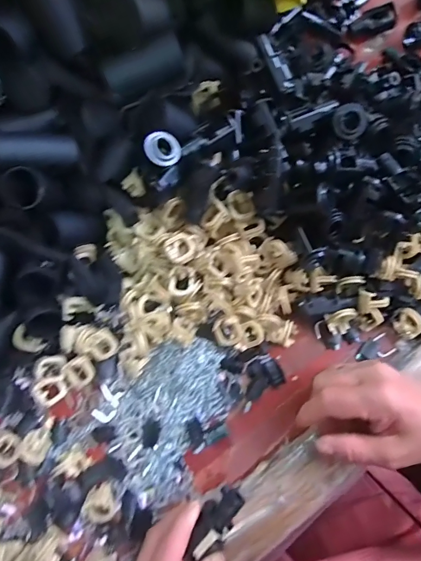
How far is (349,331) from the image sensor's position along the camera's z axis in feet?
1.114

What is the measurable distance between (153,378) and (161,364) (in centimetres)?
1.4

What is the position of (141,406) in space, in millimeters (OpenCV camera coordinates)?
(-59, 108, 322)

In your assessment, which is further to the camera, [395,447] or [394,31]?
[394,31]

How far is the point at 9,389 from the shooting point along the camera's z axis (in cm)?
32.5

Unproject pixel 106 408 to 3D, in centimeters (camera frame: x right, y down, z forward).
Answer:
(-8.9, 10.9, 32.1)

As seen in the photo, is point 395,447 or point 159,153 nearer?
point 395,447

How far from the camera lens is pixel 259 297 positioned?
0.329 metres

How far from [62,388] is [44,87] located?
0.245 m

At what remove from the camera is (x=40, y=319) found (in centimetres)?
34.3

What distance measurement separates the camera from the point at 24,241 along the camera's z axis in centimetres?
29.5

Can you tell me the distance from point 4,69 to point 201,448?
0.323 m

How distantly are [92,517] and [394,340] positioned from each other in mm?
298

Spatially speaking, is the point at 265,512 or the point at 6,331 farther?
the point at 6,331

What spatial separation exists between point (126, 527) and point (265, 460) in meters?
0.122

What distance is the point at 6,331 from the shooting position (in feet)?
1.078

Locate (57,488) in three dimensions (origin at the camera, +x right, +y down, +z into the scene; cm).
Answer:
(-12.3, 16.7, 30.3)

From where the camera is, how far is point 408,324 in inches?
13.25

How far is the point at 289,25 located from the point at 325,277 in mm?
302

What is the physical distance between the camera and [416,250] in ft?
1.087

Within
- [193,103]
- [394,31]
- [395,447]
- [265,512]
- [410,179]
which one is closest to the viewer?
[395,447]

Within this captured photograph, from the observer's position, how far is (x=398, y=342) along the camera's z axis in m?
0.339

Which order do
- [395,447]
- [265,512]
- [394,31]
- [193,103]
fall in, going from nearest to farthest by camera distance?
[395,447] → [265,512] → [193,103] → [394,31]
